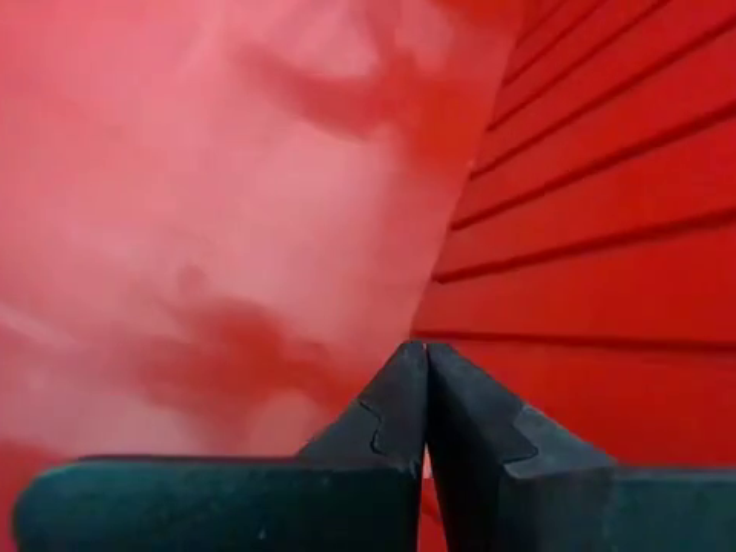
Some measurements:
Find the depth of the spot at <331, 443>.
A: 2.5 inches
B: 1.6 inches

A

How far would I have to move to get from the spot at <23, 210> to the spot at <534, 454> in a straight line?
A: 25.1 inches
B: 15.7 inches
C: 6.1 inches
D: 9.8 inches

D

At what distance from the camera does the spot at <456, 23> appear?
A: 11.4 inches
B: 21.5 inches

A

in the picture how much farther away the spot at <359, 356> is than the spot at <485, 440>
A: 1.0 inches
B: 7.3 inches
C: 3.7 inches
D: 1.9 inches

B

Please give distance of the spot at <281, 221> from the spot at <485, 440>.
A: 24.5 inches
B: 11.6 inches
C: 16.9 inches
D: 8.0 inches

D

